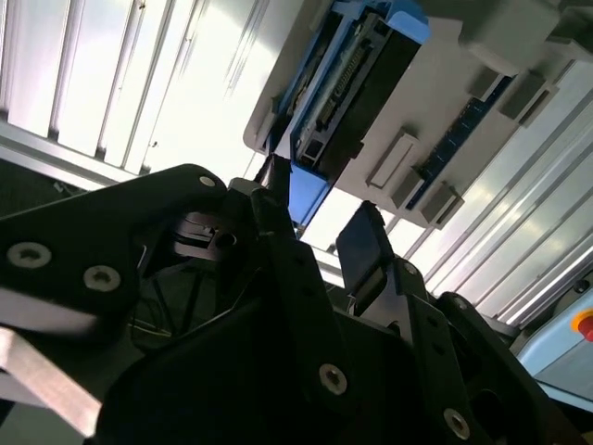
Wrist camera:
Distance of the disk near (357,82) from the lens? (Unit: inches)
5.9 in.
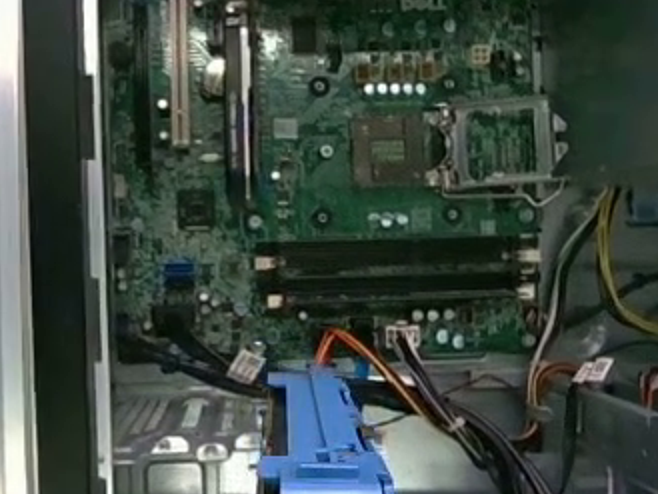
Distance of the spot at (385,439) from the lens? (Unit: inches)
18.8 in.
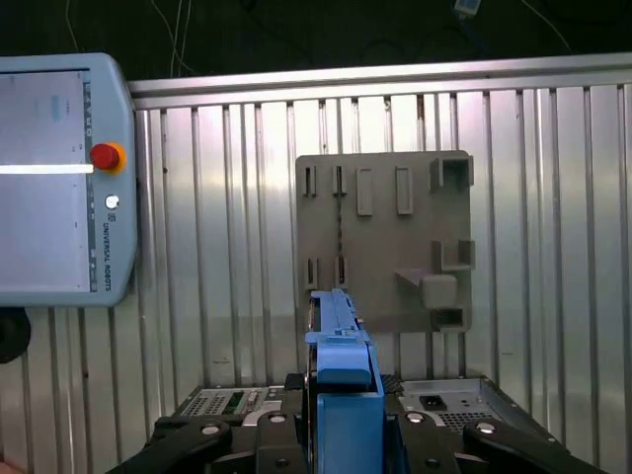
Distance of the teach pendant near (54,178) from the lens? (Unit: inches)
18.0 in.
